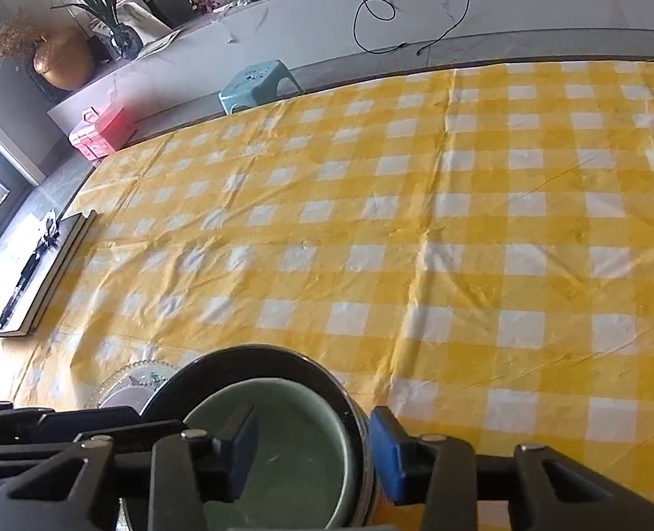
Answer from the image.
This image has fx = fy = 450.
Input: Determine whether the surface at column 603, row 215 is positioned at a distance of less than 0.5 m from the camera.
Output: Yes.
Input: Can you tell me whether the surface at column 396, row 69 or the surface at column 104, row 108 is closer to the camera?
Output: It looks like the surface at column 396, row 69 is nearer.
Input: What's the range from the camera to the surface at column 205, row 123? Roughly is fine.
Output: 0.65 m or so.
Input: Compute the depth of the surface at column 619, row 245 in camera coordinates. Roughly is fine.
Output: It's 0.28 m away.
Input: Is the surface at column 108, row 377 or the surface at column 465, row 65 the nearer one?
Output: The surface at column 108, row 377.
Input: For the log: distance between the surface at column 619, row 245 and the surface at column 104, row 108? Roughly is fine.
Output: I'd say 2.27 m.
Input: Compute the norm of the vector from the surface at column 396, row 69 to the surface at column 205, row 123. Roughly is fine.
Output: I'd say 0.90 m.
